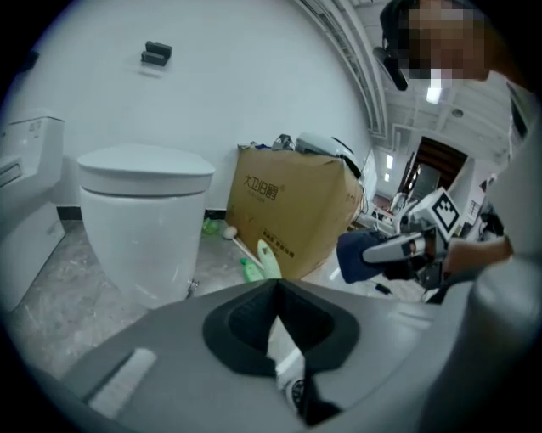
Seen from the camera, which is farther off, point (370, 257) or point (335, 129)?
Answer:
point (335, 129)
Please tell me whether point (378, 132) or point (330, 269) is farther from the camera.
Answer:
point (378, 132)
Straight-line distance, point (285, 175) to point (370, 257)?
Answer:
around 53.0 centimeters
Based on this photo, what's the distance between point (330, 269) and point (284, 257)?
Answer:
around 50.4 centimeters
